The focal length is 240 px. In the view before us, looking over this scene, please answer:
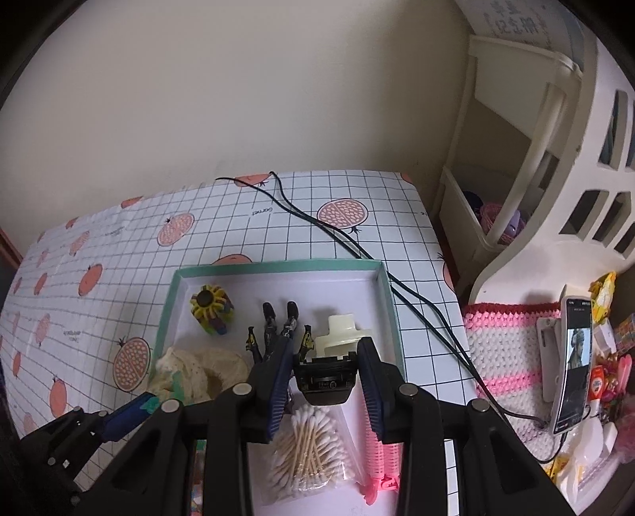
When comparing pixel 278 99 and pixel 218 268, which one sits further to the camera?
pixel 278 99

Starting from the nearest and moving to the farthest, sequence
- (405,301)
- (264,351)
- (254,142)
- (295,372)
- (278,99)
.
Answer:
(295,372) → (264,351) → (405,301) → (278,99) → (254,142)

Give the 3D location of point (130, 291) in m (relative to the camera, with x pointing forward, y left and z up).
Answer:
(0.267, 0.270, -0.017)

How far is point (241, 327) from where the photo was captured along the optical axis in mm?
235

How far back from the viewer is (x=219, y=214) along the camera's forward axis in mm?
340

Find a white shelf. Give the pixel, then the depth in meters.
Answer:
(516, 167), 0.356 meters

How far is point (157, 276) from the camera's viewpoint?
0.280 m

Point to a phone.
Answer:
[576, 357]

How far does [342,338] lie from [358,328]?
0.036 m

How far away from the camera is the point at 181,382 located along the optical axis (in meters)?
0.153

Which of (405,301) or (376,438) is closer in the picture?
(376,438)

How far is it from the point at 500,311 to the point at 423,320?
10.5 cm

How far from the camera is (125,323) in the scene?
24.0cm

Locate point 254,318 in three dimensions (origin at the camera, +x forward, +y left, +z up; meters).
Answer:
(0.240, 0.069, -0.039)

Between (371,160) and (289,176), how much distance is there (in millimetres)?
159

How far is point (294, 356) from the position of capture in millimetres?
115

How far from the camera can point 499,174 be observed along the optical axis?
37.8 cm

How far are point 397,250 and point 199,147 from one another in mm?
400

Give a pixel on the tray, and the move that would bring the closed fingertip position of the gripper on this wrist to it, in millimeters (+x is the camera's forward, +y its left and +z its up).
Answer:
(278, 265), offset (120, 46, 51)

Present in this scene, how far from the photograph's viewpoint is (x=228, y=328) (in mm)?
234
